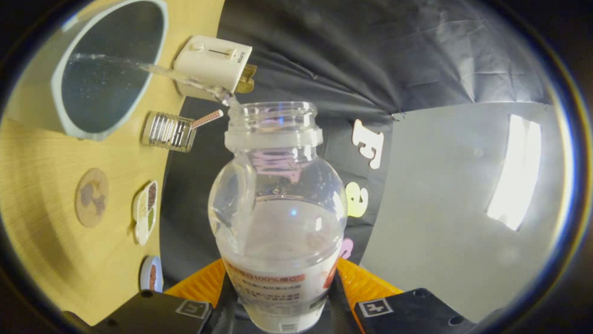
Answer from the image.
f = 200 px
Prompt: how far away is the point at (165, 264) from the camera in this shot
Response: About 607 mm.

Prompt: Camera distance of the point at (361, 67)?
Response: About 933 mm.

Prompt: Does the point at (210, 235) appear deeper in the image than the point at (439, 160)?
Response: No.

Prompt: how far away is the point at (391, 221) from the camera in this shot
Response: About 1608 mm.

